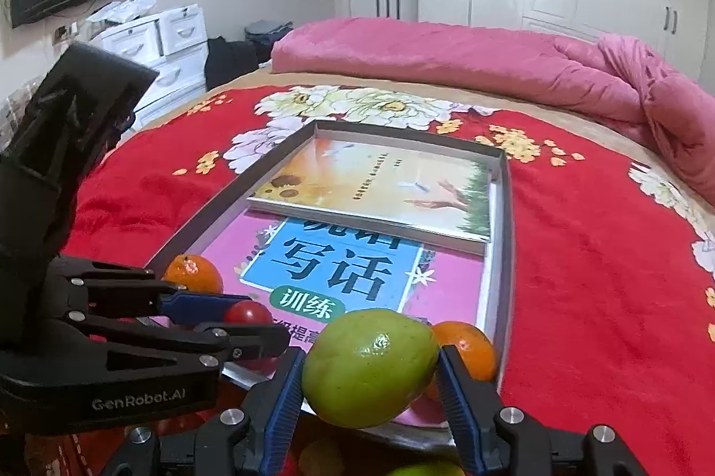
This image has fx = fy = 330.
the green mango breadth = 0.04 m
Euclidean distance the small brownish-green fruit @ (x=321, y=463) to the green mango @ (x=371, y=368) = 0.07 m
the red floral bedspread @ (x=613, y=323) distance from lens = 0.18 m
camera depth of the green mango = 0.10 m
